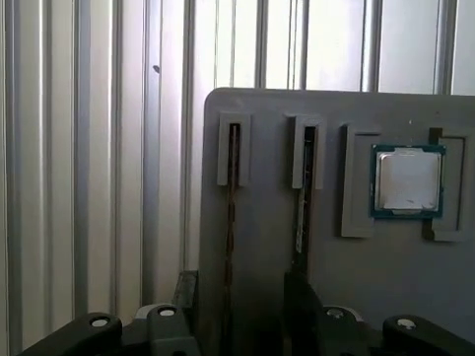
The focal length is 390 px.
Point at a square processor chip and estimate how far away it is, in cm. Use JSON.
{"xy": [406, 173], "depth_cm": 19.4}
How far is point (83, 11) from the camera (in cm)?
21.5
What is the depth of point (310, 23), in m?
0.21
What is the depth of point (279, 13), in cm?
20.9
